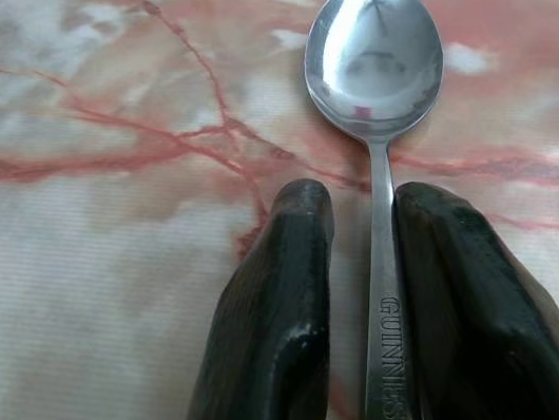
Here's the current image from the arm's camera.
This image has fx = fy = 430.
Input: The handle at [385, 287] or the spot at [56, 102]: which one is nearer the camera?
Output: The handle at [385, 287]
Input: Say whether the spot at [390, 285] sits closer to the lens than the spot at [473, 84] does. Return a boolean.
Output: True
Input: Depth of the spot at [533, 158] from the viewer?
Output: 10.9 cm
Input: What is the true 3D distance from the spot at [33, 393] to the handle at [385, 287]?
Output: 7.5 cm
Input: How far would I have to move to get from the spot at [195, 114] to the spot at [121, 333] in a straight line?
Output: 6.8 cm
